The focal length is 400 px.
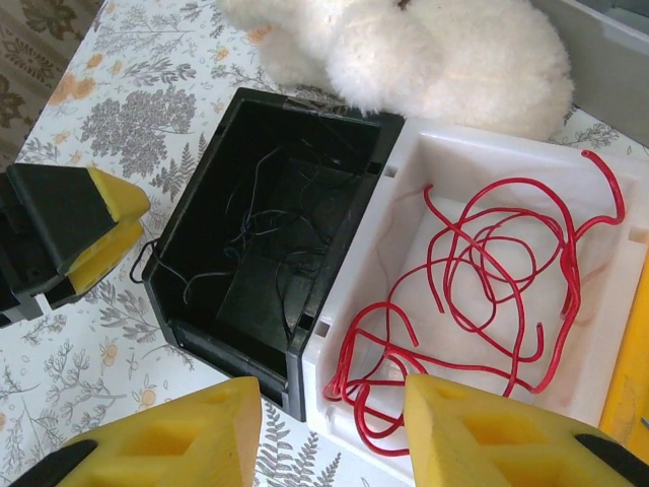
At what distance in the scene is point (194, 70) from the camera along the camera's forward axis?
0.407m

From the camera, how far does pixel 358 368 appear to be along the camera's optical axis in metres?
0.248

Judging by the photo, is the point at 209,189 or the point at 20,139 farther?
the point at 20,139

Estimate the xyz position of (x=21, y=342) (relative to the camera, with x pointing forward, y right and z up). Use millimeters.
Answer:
(370, -289, -94)

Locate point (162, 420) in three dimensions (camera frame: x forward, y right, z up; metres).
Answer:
(0.071, -0.030, -0.032)

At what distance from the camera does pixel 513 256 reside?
0.247 metres

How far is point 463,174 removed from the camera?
0.228 meters

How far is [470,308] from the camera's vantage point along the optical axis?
24.7 centimetres

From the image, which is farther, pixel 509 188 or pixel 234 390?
pixel 509 188

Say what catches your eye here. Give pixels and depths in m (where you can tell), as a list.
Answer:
- red cable (498,269)
- black bin (218,305): 0.302 m
- white bin (446,163): 0.225 m

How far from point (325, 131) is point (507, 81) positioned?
0.109 meters

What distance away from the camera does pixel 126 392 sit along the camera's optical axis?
0.315 metres

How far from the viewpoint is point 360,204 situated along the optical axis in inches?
8.23

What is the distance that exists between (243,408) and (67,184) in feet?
0.622

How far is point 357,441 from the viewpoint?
0.210 meters

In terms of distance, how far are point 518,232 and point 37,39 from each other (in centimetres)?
63.0

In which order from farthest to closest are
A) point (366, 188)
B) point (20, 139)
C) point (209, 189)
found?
1. point (20, 139)
2. point (209, 189)
3. point (366, 188)

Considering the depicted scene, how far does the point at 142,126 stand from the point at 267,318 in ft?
0.846
